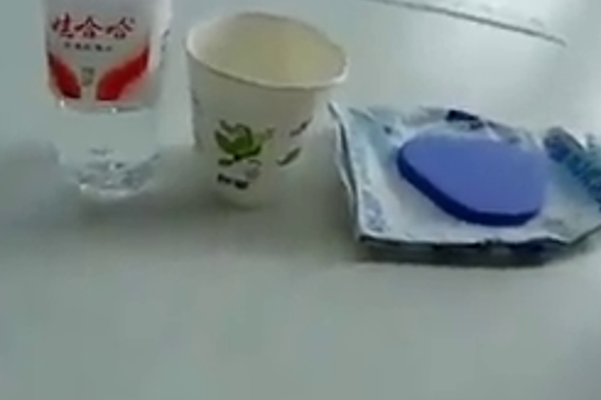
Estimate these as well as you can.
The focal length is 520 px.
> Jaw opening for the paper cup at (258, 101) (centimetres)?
Somewhere near 6.0 cm.
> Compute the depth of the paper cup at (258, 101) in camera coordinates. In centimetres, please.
21.1 cm or so.
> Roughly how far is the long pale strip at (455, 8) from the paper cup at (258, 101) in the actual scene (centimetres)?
~41.5 cm
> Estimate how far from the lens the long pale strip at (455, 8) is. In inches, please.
Roughly 21.3 in from the viewpoint.
